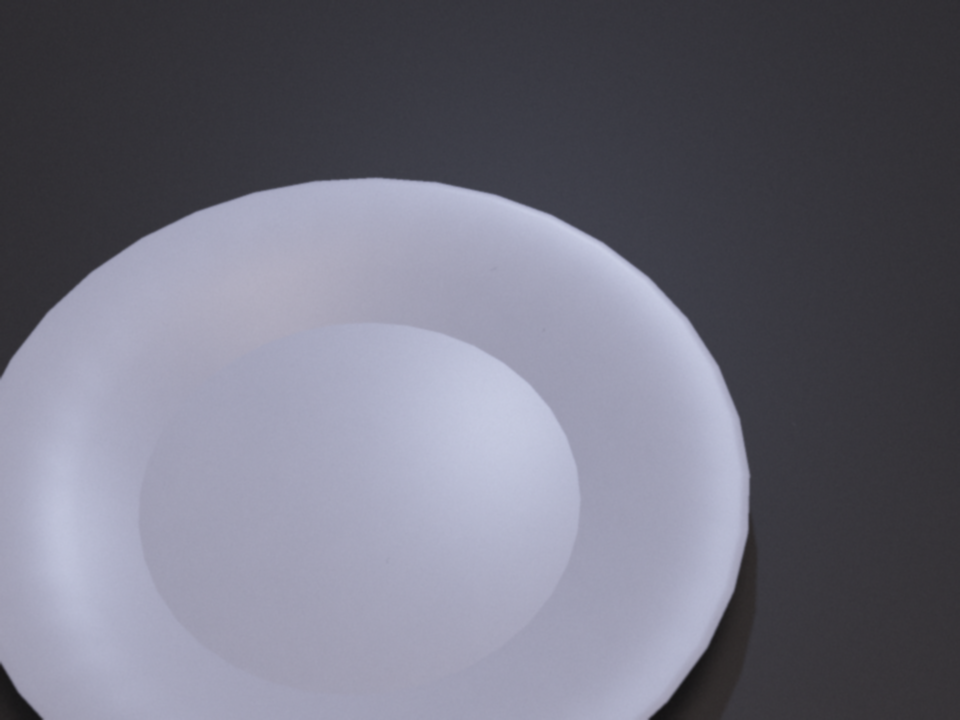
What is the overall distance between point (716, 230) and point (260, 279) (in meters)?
0.155

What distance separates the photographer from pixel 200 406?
24.76 inches

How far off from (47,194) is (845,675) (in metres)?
0.315

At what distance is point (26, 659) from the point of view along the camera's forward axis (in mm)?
560

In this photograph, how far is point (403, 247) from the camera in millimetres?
657

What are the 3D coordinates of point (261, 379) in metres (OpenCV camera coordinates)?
(-0.069, 0.006, 0.635)

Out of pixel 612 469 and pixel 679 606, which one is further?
pixel 612 469

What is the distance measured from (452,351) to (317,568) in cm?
9.0

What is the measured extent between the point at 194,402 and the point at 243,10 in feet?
0.598

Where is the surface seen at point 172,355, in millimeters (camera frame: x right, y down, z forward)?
(-98, -1, 636)

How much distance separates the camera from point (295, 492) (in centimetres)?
60.9

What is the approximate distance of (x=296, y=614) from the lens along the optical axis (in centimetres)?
58.4

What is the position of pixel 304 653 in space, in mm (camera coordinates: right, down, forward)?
(-51, 85, 576)

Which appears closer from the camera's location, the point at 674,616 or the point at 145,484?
the point at 674,616

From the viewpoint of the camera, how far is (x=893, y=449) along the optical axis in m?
0.623

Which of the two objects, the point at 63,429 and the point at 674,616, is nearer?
the point at 674,616

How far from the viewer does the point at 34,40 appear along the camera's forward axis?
2.406 feet

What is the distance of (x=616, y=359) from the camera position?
2.064ft

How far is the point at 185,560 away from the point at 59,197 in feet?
0.520

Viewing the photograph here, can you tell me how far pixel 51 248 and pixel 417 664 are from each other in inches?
8.03

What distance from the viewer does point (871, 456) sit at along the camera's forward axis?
62.1 cm
